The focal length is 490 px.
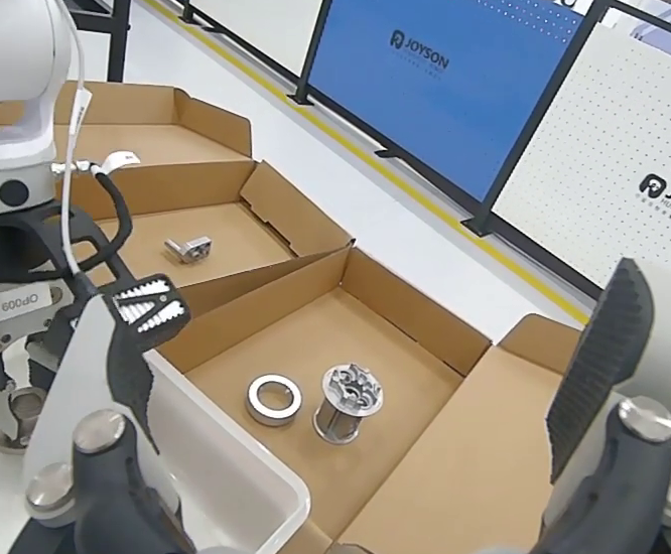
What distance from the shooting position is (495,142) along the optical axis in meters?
1.93

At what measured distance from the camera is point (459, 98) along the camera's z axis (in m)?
2.00

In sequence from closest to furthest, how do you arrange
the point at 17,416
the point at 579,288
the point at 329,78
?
the point at 17,416 < the point at 579,288 < the point at 329,78

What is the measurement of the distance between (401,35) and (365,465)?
2130 millimetres

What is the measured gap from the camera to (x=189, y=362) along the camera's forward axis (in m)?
0.45

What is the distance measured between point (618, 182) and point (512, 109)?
0.51 meters

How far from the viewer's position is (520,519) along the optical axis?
1.080ft

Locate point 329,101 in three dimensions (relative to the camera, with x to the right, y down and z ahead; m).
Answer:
(-0.042, -0.894, 2.509)

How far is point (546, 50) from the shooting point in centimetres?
171.1

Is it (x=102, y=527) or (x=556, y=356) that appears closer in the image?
(x=102, y=527)

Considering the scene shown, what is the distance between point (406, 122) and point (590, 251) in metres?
1.00

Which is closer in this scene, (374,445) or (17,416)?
(17,416)

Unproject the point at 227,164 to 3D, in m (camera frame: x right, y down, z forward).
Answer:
(-0.147, -0.145, 0.663)

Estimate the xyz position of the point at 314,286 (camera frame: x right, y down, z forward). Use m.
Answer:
(-0.025, 0.016, 0.565)

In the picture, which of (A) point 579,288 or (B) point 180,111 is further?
(A) point 579,288

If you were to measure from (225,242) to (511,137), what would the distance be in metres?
1.60

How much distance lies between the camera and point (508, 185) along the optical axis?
6.352 feet

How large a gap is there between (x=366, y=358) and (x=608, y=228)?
152.3 cm

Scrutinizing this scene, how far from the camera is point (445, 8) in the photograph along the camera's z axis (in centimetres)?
195.1

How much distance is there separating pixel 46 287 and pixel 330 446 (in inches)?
9.73

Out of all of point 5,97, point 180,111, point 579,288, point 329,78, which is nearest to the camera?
point 5,97

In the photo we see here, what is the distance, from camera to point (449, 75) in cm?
200.5

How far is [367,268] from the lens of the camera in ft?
1.96
